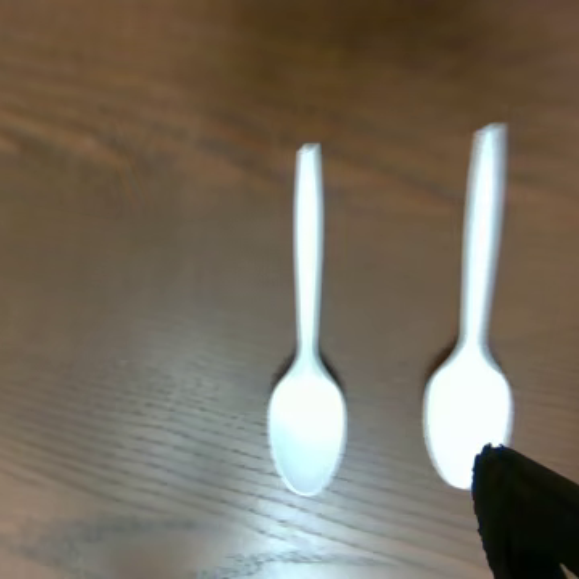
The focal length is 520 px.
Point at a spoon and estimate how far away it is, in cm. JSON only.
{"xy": [306, 404], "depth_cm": 26.2}
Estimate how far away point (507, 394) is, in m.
0.252
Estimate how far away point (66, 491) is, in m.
0.288
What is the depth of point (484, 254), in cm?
24.6
